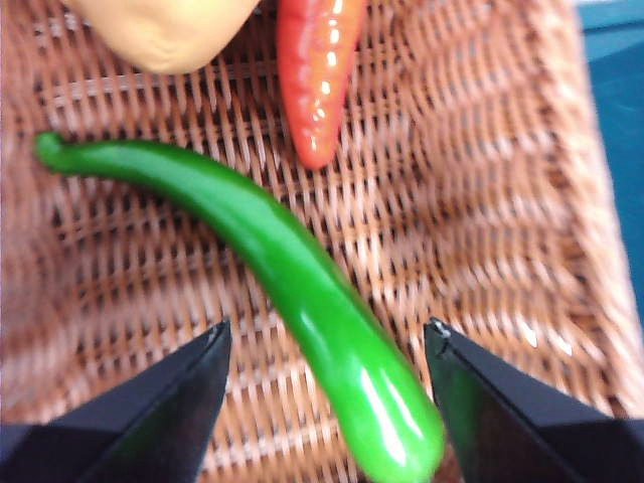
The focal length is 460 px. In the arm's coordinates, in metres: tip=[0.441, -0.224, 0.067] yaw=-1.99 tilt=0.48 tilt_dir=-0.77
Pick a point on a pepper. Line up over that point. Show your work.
Pepper: at (293, 292)
Going straight down, the gripper lands at: (325, 331)
Offset right in the picture ≈ -0.009 m
Offset up in the picture ≈ 0.011 m
Picture right, in the arm's axes = (cos(yaw), sin(yaw)) = (cos(-1.99), sin(-1.99)) = (-0.407, -0.913)
Picture up, in the arm's axes = (-sin(yaw), cos(yaw)) = (0.913, -0.407)
Move = offset right × picture right + offset up × picture up = -0.009 × (-0.407, -0.913) + 0.011 × (0.913, -0.407) = (0.014, 0.004) m
New position = tip + move = (0.441, -0.224) + (0.014, 0.004) = (0.455, -0.220) m
Distance to move = √(0.014² + 0.004²) = 0.015 m
Already lined up (within 0.02 m)? 0.015 < 0.02, so yes
